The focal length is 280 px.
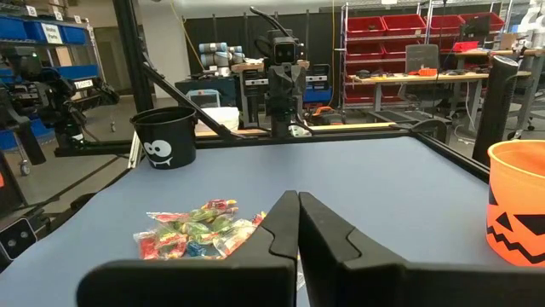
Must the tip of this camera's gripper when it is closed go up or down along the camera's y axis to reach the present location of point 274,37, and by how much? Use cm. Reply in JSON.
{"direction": "up", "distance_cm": 28.3}

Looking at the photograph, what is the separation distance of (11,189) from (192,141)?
99.42 inches

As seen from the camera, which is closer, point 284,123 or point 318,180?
point 318,180

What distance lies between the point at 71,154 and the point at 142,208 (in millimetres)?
466

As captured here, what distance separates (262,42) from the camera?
62.9 centimetres

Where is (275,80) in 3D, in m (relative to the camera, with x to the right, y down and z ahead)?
(0.002, -0.154, 0.570)

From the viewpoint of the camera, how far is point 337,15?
3.83 metres

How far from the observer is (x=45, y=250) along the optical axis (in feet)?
1.24

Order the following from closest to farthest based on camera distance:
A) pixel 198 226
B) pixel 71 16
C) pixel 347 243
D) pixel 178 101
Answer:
pixel 347 243 < pixel 198 226 < pixel 178 101 < pixel 71 16

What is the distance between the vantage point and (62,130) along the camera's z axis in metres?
0.75

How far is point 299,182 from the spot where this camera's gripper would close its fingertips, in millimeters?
430

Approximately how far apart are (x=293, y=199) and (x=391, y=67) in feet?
14.49

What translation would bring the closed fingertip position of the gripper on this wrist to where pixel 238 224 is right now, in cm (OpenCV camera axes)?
(-6.1, 7.9, 27.8)

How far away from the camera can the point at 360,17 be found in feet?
12.66

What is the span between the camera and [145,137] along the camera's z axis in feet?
1.99

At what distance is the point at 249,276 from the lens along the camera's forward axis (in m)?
0.04

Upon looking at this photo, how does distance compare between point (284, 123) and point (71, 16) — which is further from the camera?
point (71, 16)

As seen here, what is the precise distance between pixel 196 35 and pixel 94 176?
7.394ft

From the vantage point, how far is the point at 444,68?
3772mm

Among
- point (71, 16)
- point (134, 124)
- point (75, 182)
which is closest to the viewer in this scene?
point (134, 124)

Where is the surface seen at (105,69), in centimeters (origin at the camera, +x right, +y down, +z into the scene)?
(-257.3, -130.1, 415.8)

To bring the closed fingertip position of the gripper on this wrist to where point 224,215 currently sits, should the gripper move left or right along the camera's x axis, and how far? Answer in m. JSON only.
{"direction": "left", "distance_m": 0.087}

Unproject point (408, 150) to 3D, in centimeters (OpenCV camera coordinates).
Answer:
(32.1, -1.1, 65.8)

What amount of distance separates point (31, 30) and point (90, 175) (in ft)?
6.86

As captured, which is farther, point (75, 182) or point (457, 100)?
point (457, 100)

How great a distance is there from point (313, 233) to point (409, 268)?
4.3 cm

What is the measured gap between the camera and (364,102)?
391.9 cm
